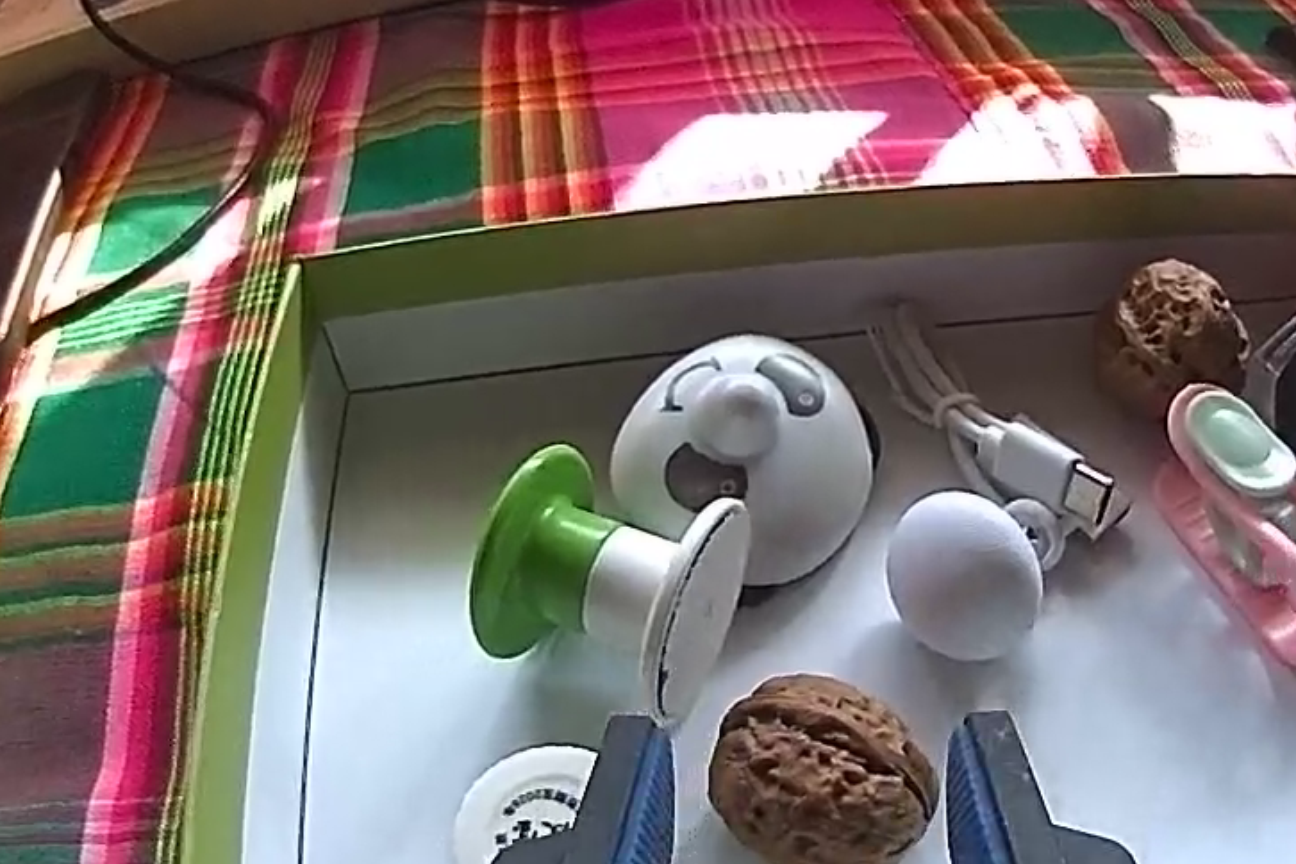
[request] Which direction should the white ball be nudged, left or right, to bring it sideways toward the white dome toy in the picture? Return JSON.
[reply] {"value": "left"}
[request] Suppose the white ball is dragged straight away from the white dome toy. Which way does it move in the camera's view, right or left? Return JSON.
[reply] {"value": "right"}
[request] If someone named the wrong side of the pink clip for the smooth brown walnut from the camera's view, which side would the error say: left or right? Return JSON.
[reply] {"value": "right"}
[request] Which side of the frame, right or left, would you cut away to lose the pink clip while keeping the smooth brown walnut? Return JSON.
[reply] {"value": "right"}
